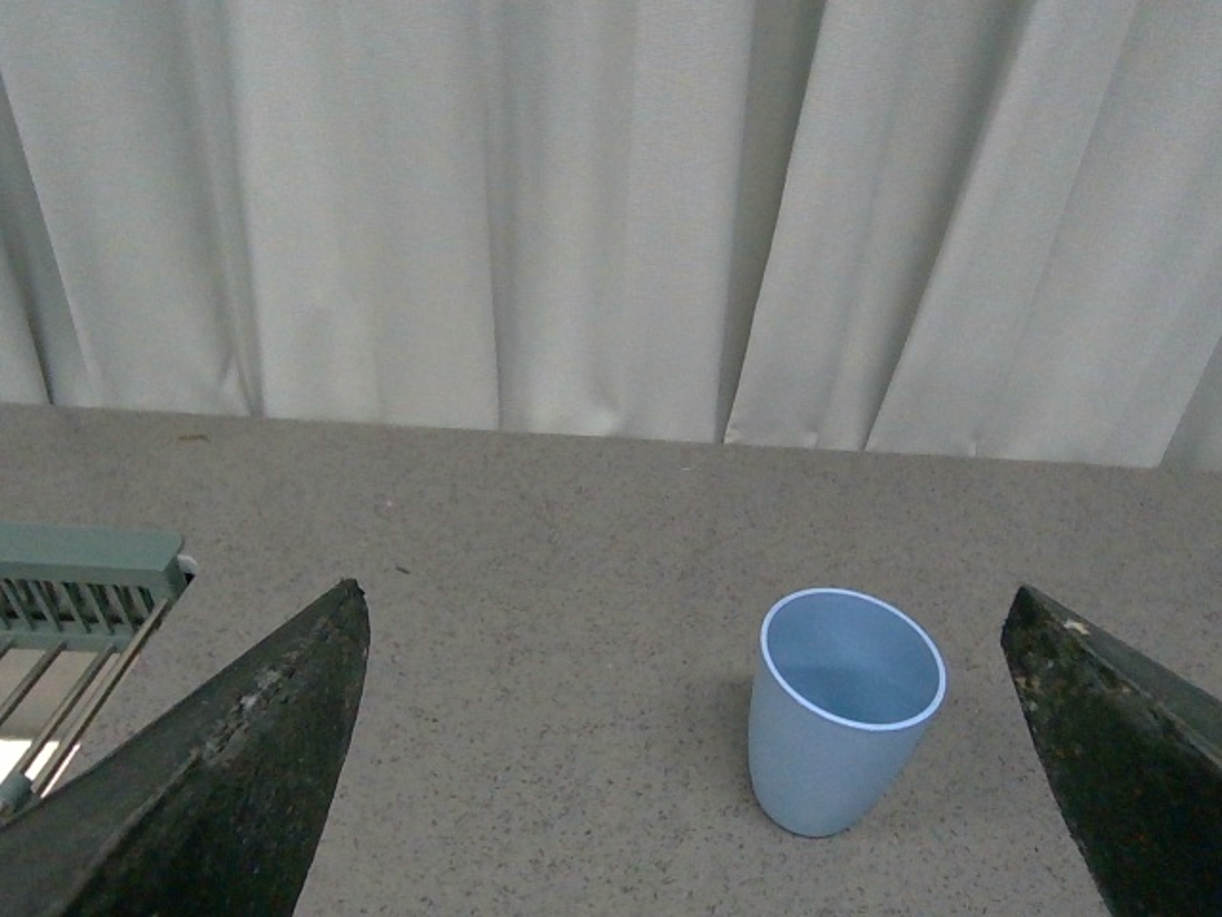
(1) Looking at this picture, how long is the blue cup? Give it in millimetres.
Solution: 112 mm
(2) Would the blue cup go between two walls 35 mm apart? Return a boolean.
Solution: false
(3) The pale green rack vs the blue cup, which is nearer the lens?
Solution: the blue cup
